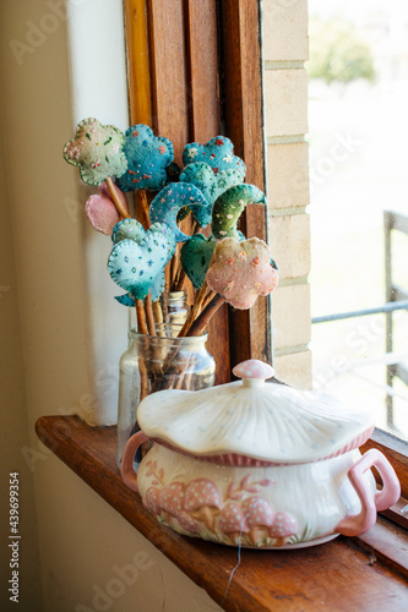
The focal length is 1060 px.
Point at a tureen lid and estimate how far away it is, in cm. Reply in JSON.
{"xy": [253, 421], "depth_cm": 112.1}
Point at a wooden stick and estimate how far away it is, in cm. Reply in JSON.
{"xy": [195, 309], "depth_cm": 130.0}
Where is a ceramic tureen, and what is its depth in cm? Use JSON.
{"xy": [256, 463], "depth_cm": 109.3}
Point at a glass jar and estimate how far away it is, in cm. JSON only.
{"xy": [158, 372], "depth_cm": 131.7}
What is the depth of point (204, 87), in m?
1.464
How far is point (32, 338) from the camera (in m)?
1.707
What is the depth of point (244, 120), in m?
1.451
